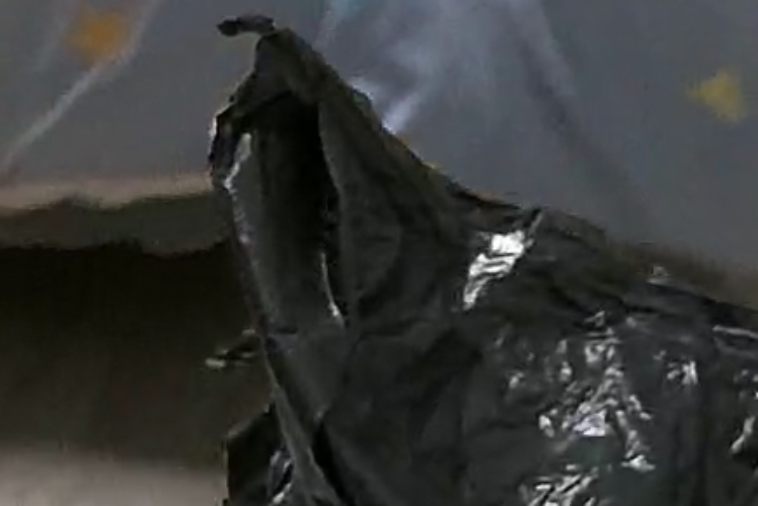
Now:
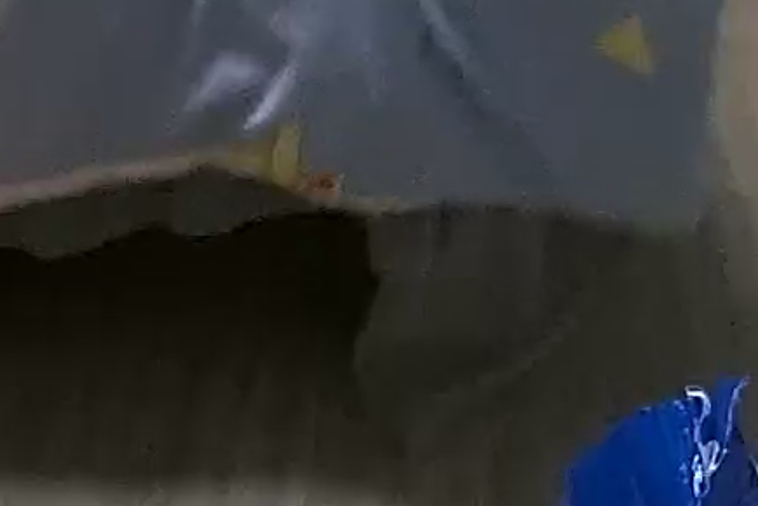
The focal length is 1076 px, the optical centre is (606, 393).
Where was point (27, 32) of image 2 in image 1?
[167, 40]
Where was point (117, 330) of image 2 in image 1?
[215, 330]
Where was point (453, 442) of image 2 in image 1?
hidden
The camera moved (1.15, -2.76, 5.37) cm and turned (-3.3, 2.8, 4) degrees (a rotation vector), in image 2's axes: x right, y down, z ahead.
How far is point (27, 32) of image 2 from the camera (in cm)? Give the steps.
In image 1: (167, 40)
Lens distortion: too large to triangulate
Depth ~ 52.5 cm
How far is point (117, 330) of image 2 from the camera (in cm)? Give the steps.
In image 1: (215, 330)
Lens distortion: too large to triangulate
Depth ~ 79.3 cm
